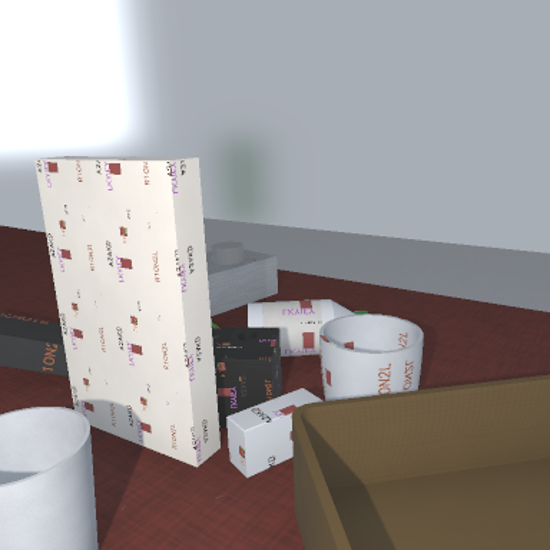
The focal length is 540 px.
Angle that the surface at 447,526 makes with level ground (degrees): 0°
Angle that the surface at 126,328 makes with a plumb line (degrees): 0°
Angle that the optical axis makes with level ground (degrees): 16°
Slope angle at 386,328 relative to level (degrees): 88°
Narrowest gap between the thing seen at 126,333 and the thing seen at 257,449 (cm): 1.6 cm
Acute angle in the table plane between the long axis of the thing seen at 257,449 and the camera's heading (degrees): 56°
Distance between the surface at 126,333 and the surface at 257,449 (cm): 12.7 cm
